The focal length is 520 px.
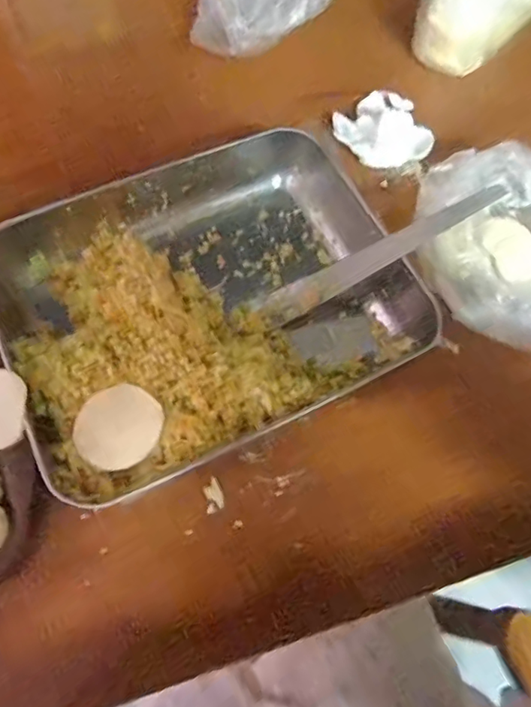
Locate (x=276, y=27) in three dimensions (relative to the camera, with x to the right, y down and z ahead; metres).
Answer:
(0.010, -0.279, 0.420)

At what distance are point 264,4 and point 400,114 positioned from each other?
146mm

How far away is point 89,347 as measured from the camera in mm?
294

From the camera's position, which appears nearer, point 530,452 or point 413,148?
point 530,452

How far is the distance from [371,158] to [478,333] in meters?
0.165

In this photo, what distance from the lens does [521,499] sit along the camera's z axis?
1.155 feet

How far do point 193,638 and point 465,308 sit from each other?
266 mm

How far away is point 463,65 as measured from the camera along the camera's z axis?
1.522 ft

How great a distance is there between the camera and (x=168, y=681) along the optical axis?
0.979 feet

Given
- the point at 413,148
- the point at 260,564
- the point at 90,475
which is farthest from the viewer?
the point at 413,148

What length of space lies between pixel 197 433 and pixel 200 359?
4.3 cm

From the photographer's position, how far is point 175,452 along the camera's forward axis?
293 millimetres

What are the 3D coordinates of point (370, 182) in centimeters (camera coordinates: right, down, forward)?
(8.4, -13.8, 41.2)

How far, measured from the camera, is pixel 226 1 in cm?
42.0

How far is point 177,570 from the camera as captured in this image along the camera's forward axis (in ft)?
1.012

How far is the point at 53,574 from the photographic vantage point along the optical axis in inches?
11.60

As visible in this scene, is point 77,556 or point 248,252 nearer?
point 77,556

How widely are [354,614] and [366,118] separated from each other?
359mm

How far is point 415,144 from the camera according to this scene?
42.9cm

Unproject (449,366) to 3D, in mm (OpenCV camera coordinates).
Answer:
(124, 7, 367)

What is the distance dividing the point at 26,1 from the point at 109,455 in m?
0.739

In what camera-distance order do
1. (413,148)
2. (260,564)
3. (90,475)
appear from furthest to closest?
(413,148)
(260,564)
(90,475)
